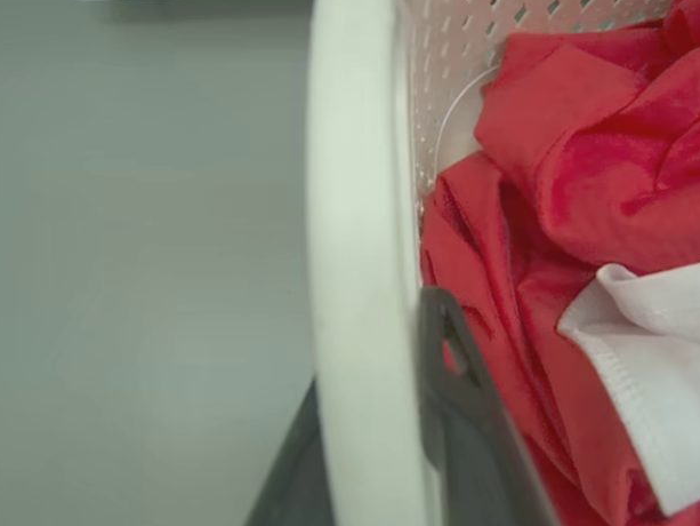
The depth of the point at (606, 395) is 5.0 inches.
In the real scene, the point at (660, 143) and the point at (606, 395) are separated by 3.3 inches, point to point.
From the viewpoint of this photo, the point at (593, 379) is 5.3 inches away.
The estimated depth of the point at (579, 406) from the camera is 5.3 inches.
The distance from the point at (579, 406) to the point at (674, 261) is 2.1 inches.
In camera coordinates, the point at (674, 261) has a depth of 6.0 inches.
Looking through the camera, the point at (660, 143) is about 6.4 inches away.
